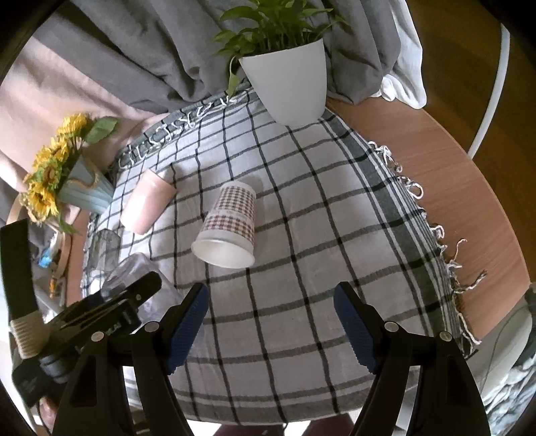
Input: What gripper opening do I need for the paper cup @ 224,241? Report lengths in meters. Tell me briefly.
Output: From the image, the width of the paper cup @ 224,241 is estimated at 0.058 m.
Input: What length does the paper cup @ 224,241 have? Report lengths in meters. Tell me briefly.
Output: The real-world length of the paper cup @ 224,241 comes to approximately 0.103 m.
Input: How far apart are the paper cup @ 224,241 and the pink cup @ 151,194 in real space, point to point? Report lengths in meters. Tell me briefly.
Output: The pink cup @ 151,194 lies at a distance from the paper cup @ 224,241 of about 0.193 m.
Input: What distance is the cloth @ 274,356 from the camera at? Report lengths in meters. Tell me briefly.
Output: The cloth @ 274,356 has a depth from the camera of 0.198 m.
